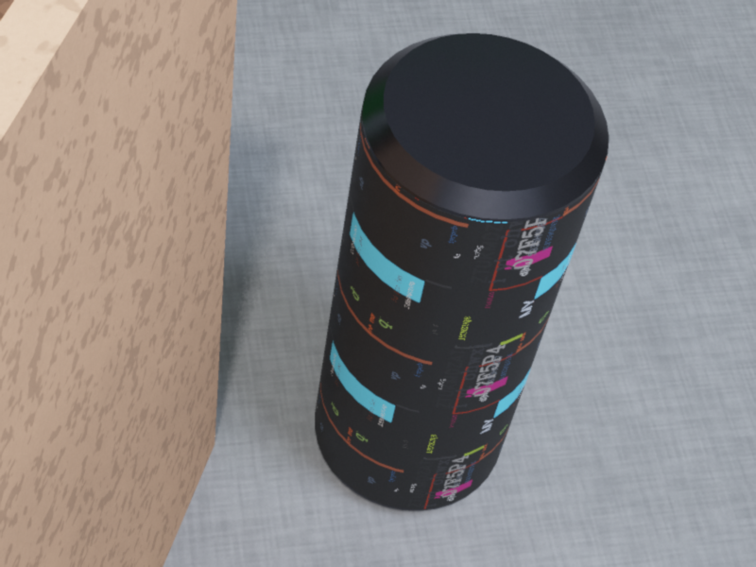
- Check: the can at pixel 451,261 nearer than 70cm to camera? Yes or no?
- yes
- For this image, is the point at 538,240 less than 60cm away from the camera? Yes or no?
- yes
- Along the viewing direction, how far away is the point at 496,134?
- approx. 30.4cm
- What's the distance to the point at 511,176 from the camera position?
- approx. 29.8cm
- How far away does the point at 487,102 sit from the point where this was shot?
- approx. 30.9cm
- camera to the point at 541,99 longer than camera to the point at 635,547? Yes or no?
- no
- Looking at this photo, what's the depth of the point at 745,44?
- approx. 52.8cm
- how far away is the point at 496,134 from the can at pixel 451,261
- approx. 2.8cm
